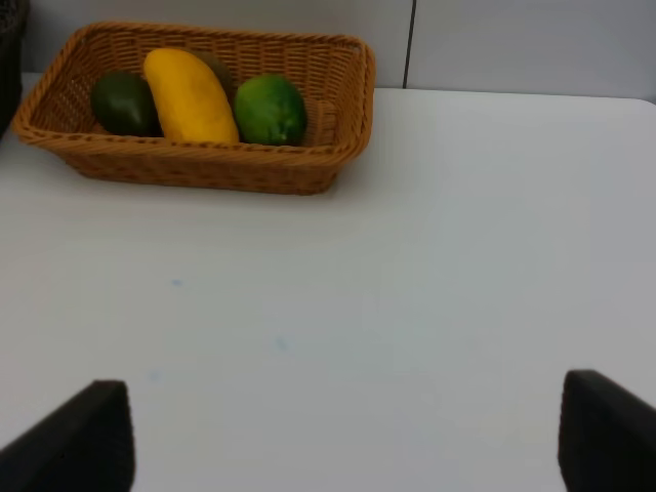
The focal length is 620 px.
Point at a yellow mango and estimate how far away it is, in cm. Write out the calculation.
Position in the image: (195, 112)
Edge pixels: (156, 108), (222, 88)
Size in the image = sqrt((222 - 156)^2 + (108 - 88)^2) = 69 px
Actual size ≈ 5.9 cm
Distance = focal length * actual size / size in the image = 620 * 5.9 / 69 = 53.0 cm
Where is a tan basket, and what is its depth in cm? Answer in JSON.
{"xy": [331, 69], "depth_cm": 61.4}
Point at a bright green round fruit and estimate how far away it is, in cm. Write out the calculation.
Position in the image: (270, 107)
Edge pixels: (234, 110), (304, 110)
Size in the image = 304 - 234 = 70 px
Actual size ≈ 6.1 cm
Distance = focal length * actual size / size in the image = 620 * 6.1 / 70 = 54.0 cm
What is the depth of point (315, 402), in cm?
40.4
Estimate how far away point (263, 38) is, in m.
0.60
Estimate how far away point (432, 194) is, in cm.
54.7
